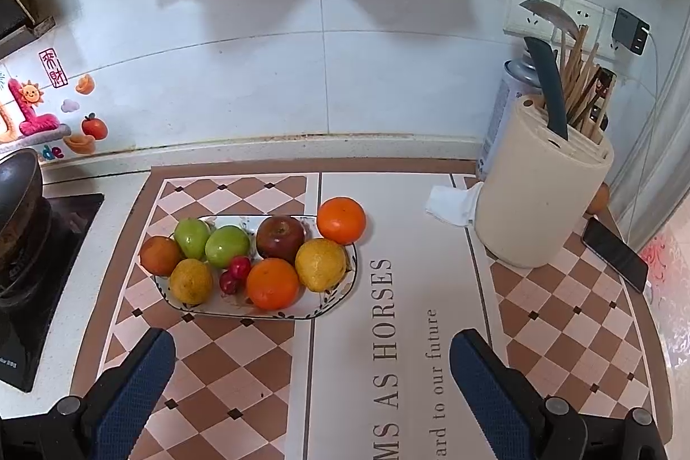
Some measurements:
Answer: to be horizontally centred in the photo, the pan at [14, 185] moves right.
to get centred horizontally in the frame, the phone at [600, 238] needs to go left.
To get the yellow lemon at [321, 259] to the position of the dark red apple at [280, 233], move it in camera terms 4.9 cm left, 2.9 cm up and 2.8 cm forward.
